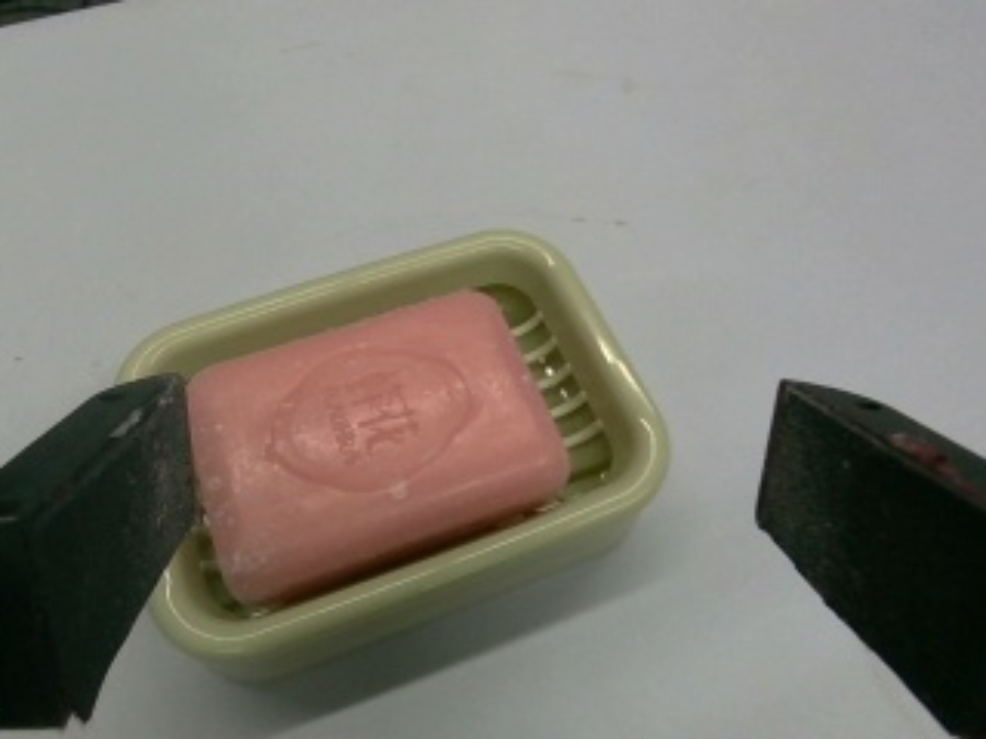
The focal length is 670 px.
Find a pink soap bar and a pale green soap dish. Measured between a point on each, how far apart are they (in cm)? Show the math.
Pink soap bar: pixel (380, 444), depth ≈ 14.0 cm
Pale green soap dish: pixel (257, 645), depth ≈ 13.5 cm
Gap in the image plane ≈ 4.7 cm
Depth gap = 14.0 - 13.5 = 0.5 cm
Total distance = √(gap in the image plane² + depth gap²) = √(4.7² + 0.5²) = 4.7 cm
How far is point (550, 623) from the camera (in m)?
0.17
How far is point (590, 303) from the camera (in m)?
0.17
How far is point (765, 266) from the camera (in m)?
0.22
